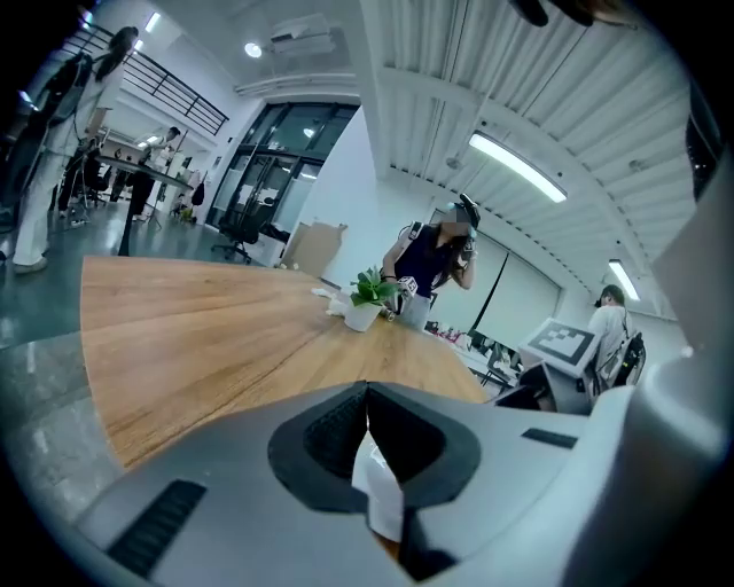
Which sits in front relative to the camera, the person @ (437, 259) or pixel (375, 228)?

The person @ (437, 259).

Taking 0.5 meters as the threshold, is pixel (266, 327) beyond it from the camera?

No.

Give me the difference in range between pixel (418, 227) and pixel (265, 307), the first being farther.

Approximately 0.53 meters.

